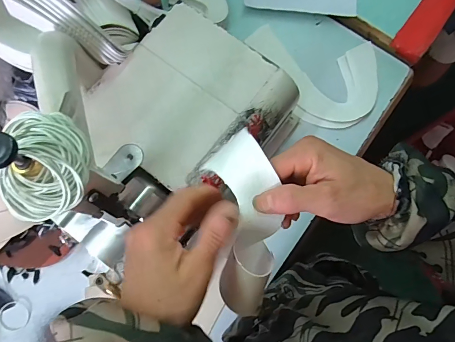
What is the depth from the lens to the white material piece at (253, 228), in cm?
28.0
